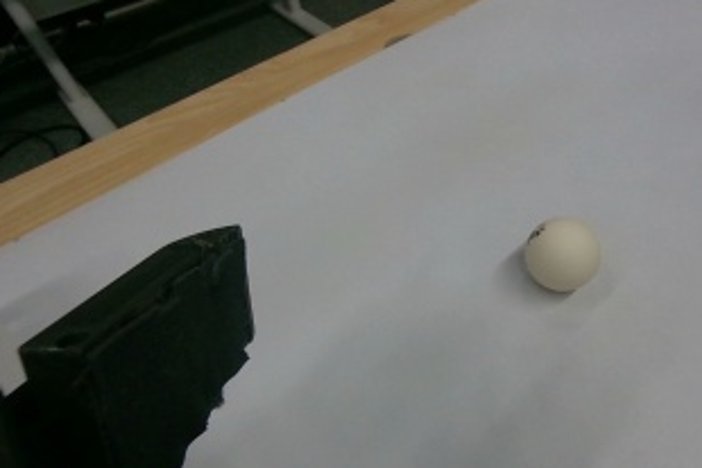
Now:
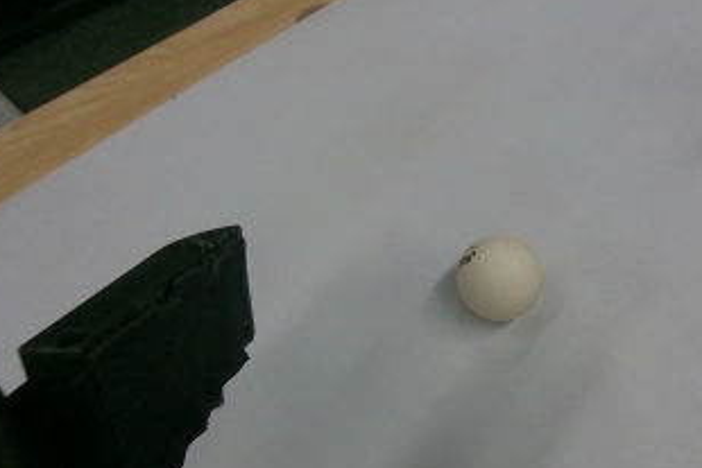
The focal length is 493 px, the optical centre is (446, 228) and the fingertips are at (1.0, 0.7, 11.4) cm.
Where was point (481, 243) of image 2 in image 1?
[548, 222]
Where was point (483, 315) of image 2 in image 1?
[547, 285]
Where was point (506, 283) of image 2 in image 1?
[568, 256]
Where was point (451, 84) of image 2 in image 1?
[522, 102]
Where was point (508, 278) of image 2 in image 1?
[570, 252]
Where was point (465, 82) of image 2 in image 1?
[535, 100]
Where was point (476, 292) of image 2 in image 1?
[541, 264]
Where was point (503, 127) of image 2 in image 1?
[568, 138]
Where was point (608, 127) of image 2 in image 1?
[662, 142]
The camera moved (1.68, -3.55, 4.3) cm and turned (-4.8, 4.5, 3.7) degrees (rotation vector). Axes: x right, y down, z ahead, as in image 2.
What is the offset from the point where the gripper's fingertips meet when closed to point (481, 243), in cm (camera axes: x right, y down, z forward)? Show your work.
In image 1: (548, 222)
Lens distortion: small
Corrected for the turn = (548, 222) rotated by (4.8, -4.5, -3.7) degrees = (507, 176)
Parallax in y = 176 - 243 = -67 px
Pixels from centre = 176 - 228 = -52 px
Depth = (focal length * move down - pixels from centre * move ahead) / parallax = (493 * (-3.55) - (-52) * 4.3) / (-67) = (-1750.15 - (-223.6)) / (-67) = -1526.55 / (-67) = 22.8 cm
Right of the camera = (x - centre x) * depth / focal length = (481 - 446) * 22.8 / 493 = 1.6 cm
Down from the camera = (y - centre y) * depth / focal length = (243 - 228) * 22.8 / 493 = 0.7 cm
Offset = (right, down, depth) - fingertips = (1.6, 0.7, 22.8) - (1.0, 0.7, 11.4) = (0.6, 0.0, 11.4) cm
Between the fingers? no
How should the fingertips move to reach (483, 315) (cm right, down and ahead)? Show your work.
In image 1: (547, 285)
Lens distortion: small
Corrected for the turn = (547, 285) rotated by (4.8, -4.5, -3.7) degrees = (509, 238)
Parallax in y = 238 - 315 = -77 px
Pixels from centre = 238 - 228 = 10 px
Depth = (focal length * move down - pixels from centre * move ahead) / parallax = (493 * (-3.55) - 10 * 4.3) / (-77) = (-1750.15 - 43) / (-77) = -1793.15 / (-77) = 23.3 cm
Right of the camera = (x - centre x) * depth / focal length = (483 - 446) * 23.3 / 493 = 1.7 cm
Down from the camera = (y - centre y) * depth / focal length = (315 - 228) * 23.3 / 493 = 4.1 cm
Offset = (right, down, depth) - fingertips = (1.7, 4.1, 23.3) - (1.0, 0.7, 11.4) = (0.7, 3.4, 11.9) cm
Between the fingers? no
